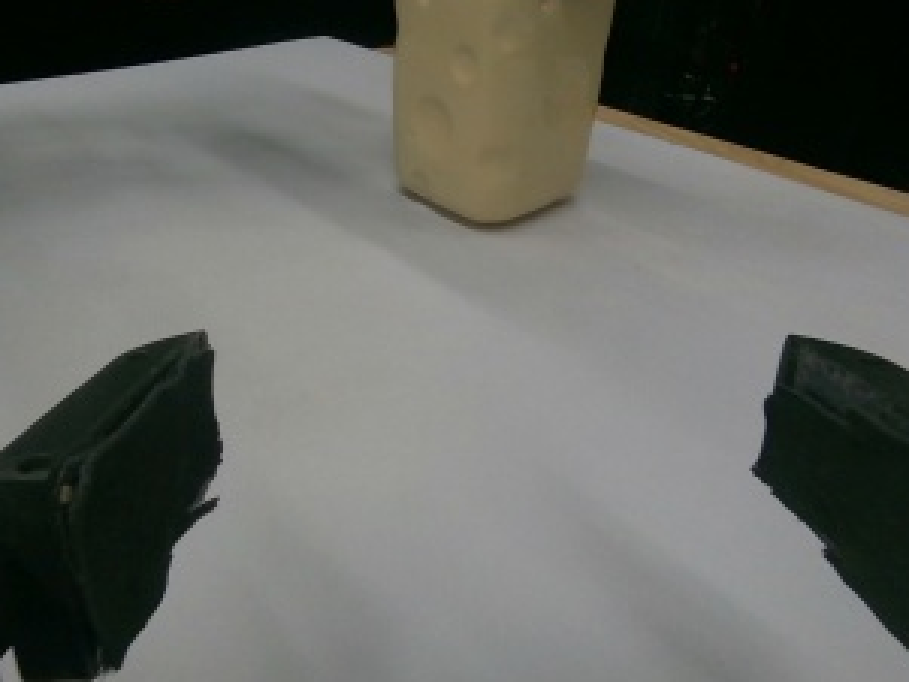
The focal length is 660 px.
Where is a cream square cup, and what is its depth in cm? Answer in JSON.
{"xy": [499, 37], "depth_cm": 27.4}
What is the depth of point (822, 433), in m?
0.08
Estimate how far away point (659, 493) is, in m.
0.19
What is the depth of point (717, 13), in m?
1.66
